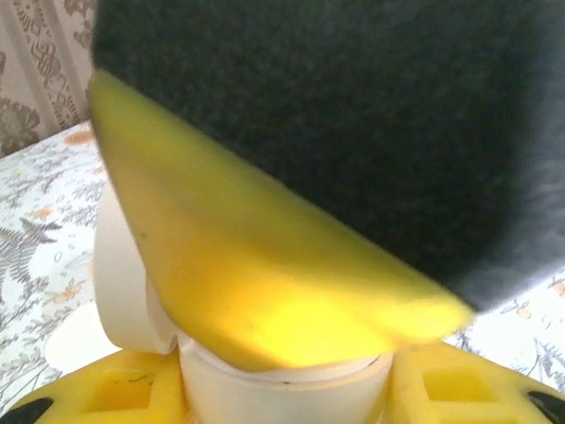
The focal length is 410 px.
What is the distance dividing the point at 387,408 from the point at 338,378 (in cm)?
1.4

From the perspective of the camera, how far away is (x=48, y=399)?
6.2cm

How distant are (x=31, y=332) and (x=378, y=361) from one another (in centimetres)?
27.3

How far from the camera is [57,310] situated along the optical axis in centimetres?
28.1

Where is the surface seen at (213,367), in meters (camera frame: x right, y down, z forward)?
(-0.010, 0.023, 0.063)

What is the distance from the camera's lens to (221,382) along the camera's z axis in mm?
62

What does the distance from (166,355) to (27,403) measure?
0.02 m

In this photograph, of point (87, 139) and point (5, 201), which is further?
point (87, 139)

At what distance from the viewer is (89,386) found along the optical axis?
0.07 metres

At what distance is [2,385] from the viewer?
237mm

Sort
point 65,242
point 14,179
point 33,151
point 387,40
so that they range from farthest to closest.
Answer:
1. point 33,151
2. point 14,179
3. point 65,242
4. point 387,40

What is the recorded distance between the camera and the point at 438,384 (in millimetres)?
69

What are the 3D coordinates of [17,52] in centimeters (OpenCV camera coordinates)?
(-31.2, -18.8, 47.4)

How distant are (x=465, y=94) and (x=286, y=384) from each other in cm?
4.7

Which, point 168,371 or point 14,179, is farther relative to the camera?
point 14,179

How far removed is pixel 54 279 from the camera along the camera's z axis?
30.6 centimetres

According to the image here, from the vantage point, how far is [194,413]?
0.07 m

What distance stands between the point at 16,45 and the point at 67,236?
0.922ft

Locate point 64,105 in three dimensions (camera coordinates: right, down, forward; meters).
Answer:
(-0.292, -0.142, 0.542)

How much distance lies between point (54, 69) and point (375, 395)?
585 mm

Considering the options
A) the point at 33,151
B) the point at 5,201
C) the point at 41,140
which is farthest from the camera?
the point at 41,140

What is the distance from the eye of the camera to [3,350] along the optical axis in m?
0.26

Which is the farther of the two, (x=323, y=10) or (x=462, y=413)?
(x=462, y=413)
